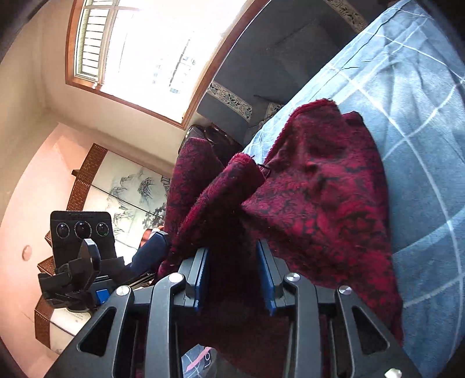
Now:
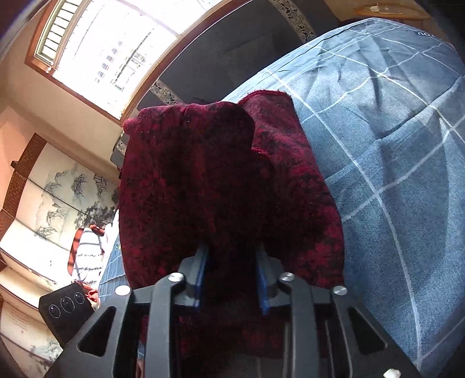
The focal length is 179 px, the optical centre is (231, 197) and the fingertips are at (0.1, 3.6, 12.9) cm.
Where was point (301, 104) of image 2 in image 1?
[386, 121]
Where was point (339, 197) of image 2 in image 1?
[425, 269]
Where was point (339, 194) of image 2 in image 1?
[425, 265]
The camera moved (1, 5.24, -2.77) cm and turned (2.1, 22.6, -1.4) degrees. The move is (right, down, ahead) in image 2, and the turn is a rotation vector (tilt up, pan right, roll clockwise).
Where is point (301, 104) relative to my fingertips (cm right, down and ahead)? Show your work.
Same point in image 1: (386, 121)
Lens distortion: large, but it has little effect on this depth
With the camera's turn undone = (386, 121) rotated by (-2.1, -22.6, 1.4) degrees = (290, 145)
Parallax in y = 145 - 104 = 41 px
Pixels from centre = 145 - 197 = -52 px
Depth = (focal length * move down - pixels from centre * move ahead) / parallax = (179 * 5.24 - (-52) * (-2.77)) / 41 = (937.96 - 144.04) / 41 = 793.92 / 41 = 19.4 cm
Right of the camera ≈ 9.0 cm
Down from the camera ≈ -11.8 cm
From the fingertips = (right, down, depth) - fingertips = (9.0, -11.8, 19.4) - (0.1, 3.6, 12.9) = (8.9, -15.4, 6.5) cm
Between the fingers? no
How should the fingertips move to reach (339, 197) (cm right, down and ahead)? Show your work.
Same point in image 1: (425, 269)
Lens distortion: too large to triangulate
Depth by eye ≈ 12.1 cm
Right of the camera ≈ 8.4 cm
Down from the camera ≈ 0.0 cm
From the fingertips = (right, down, depth) - fingertips = (8.4, 0.0, 12.1) - (0.1, 3.6, 12.9) = (8.3, -3.6, -0.8) cm
Between the fingers? no
